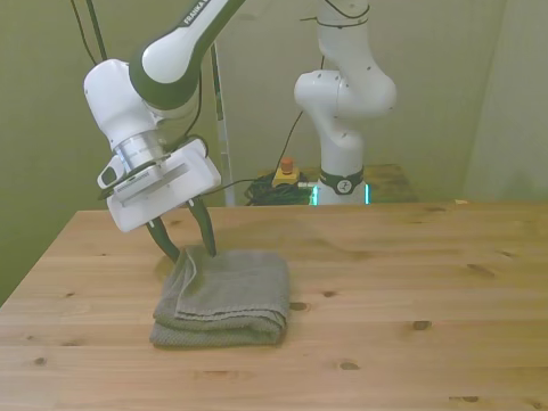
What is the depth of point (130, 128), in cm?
70.0
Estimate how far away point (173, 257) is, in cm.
76.5
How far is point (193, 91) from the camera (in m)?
0.650
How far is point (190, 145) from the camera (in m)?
0.717
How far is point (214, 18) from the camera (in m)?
0.655
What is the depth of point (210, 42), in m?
0.653
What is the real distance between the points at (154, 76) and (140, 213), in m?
0.230
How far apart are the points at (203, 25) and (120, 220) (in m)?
0.339
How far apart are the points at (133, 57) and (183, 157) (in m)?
0.159
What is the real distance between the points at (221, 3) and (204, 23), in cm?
4.2
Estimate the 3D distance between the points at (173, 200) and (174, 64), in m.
0.212
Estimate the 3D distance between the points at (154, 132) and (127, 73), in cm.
10.3
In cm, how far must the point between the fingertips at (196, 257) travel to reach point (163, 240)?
6.3
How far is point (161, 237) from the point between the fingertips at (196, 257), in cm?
6.9
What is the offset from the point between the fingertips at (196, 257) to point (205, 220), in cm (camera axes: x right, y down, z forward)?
2.0, -6.3, -2.8
